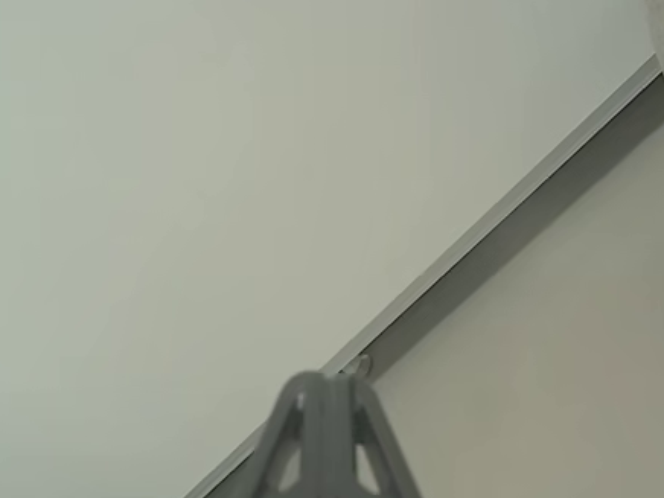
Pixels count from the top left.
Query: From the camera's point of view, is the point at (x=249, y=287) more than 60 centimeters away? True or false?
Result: True
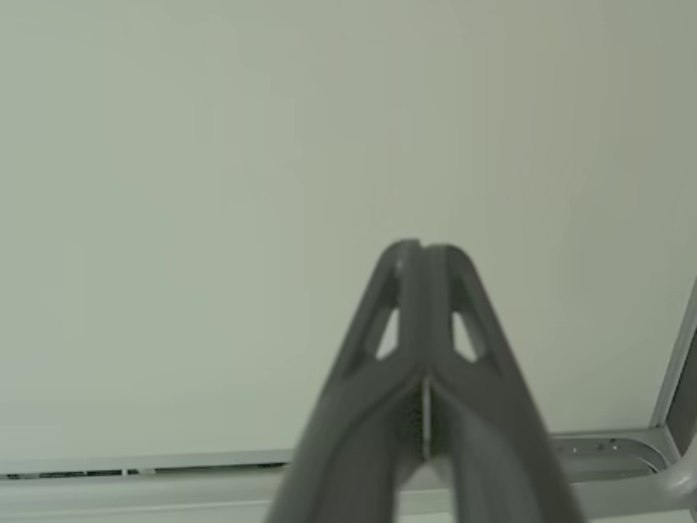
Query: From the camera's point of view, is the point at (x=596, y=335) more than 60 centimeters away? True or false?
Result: True
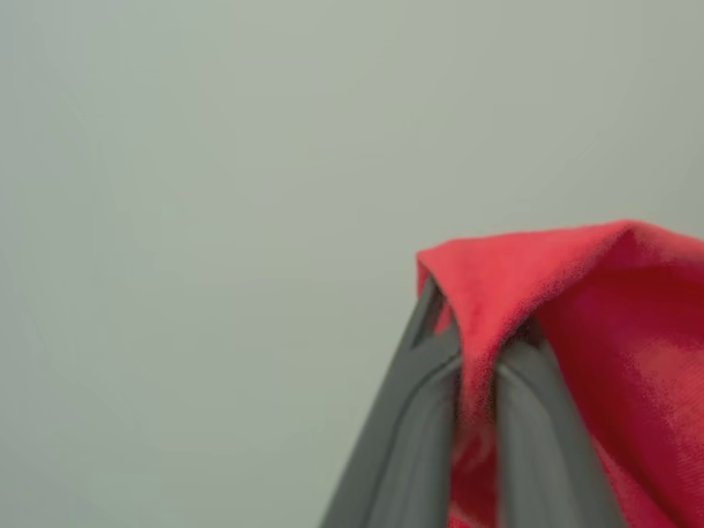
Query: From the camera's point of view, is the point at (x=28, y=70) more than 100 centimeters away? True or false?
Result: False
